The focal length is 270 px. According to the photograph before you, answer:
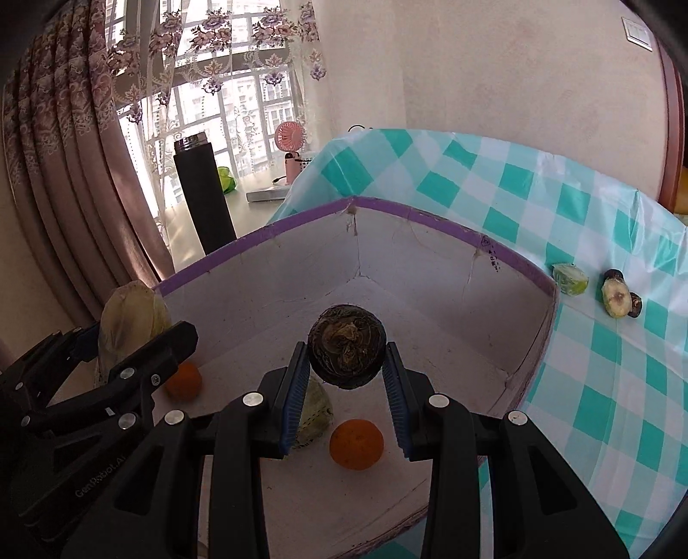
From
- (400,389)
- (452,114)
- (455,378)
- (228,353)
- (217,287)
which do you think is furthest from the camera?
(452,114)

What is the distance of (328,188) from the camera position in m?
0.314

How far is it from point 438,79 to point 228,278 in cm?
91.7

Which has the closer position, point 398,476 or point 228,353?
point 398,476

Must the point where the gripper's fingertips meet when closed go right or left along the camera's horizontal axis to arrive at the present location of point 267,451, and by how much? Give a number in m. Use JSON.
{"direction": "left", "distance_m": 0.024}

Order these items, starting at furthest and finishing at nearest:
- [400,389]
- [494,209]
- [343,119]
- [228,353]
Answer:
[343,119], [494,209], [228,353], [400,389]

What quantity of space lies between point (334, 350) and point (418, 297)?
20.6 cm

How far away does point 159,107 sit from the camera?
494 mm

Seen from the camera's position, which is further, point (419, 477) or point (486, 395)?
point (486, 395)

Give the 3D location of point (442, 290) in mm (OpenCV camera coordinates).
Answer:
(101, 5, 264)

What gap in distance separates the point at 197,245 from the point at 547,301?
0.572 meters

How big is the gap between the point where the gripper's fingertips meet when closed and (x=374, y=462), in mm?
104

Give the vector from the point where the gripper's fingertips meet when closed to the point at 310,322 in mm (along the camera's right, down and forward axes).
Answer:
(-43, 8, 184)

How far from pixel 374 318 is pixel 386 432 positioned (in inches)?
5.40

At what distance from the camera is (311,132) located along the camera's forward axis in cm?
101.2

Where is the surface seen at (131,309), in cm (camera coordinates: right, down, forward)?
(-11.0, 1.2, 10.3)

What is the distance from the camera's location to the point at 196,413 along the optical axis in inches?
8.78

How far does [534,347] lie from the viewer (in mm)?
174

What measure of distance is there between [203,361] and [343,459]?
0.666ft

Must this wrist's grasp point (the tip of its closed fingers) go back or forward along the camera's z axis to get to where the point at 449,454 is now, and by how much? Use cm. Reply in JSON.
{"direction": "back", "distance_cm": 7.5}

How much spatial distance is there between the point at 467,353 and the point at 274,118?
1246mm

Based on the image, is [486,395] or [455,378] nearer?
[486,395]

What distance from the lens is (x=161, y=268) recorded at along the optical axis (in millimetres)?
587

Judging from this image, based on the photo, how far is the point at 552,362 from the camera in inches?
8.57

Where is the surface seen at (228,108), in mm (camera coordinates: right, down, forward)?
(-513, -772, 882)

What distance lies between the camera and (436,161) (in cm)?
39.3

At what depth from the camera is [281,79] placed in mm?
750
